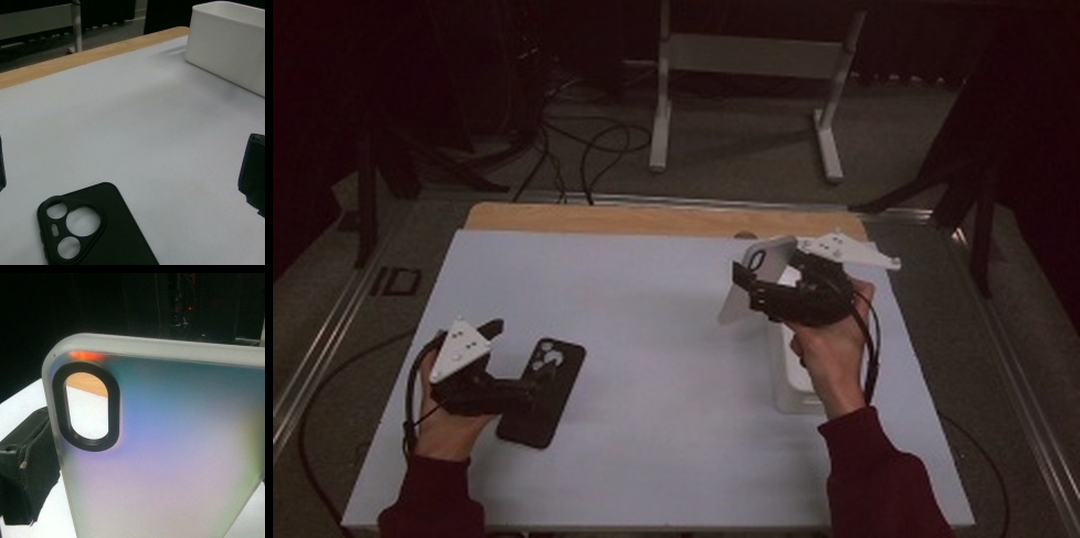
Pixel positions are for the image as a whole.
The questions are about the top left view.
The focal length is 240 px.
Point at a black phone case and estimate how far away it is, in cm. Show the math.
Location: (101, 232)
Opposite edges: (38, 223), (136, 223)
Apparent size = 136 − 38 = 98 px
True size ≈ 7.9 cm
Depth = focal length × true size / apparent size = 240 × 7.9 / 98 = 19.3 cm
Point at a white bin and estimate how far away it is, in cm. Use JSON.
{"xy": [262, 61], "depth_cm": 34.1}
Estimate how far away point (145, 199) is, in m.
0.226
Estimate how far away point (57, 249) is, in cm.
18.2
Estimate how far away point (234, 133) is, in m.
0.301
